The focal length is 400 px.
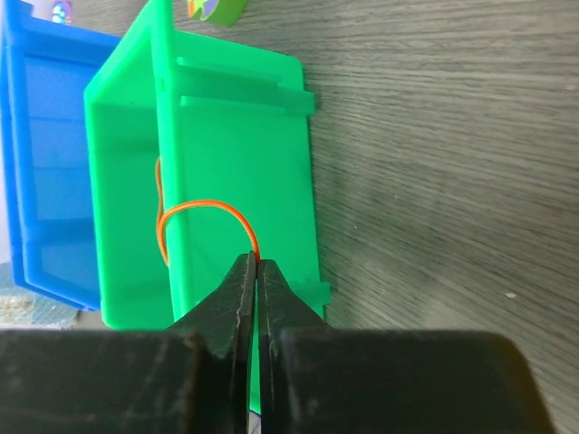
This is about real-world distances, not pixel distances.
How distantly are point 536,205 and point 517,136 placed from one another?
22mm

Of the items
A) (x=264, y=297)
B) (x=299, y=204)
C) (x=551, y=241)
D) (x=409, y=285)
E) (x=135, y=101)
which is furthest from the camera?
(x=135, y=101)

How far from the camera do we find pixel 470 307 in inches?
5.61

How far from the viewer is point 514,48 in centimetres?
12.7

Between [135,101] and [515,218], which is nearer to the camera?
[515,218]

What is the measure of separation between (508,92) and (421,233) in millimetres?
56

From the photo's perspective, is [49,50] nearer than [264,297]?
No

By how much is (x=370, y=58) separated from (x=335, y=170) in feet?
0.165

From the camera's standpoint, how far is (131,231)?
234 mm

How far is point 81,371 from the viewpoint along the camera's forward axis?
0.031m

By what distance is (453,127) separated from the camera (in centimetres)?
14.3

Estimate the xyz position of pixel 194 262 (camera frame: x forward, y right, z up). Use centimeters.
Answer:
(14.3, -3.5, -1.7)

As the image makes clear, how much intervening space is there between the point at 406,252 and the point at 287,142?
0.072 meters

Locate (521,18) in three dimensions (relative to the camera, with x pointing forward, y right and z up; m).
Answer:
(0.125, 0.071, 0.061)

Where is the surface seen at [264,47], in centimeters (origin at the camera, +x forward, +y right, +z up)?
(22.2, -1.4, 9.6)

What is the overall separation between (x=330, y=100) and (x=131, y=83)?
4.08 inches

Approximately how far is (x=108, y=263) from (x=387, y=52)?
0.603 feet

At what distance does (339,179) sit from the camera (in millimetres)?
186

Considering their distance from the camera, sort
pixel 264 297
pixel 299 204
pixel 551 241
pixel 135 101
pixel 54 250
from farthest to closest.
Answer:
1. pixel 54 250
2. pixel 135 101
3. pixel 299 204
4. pixel 551 241
5. pixel 264 297

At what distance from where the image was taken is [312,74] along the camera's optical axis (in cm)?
19.4

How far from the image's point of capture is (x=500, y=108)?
0.131m

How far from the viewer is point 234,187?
0.528ft
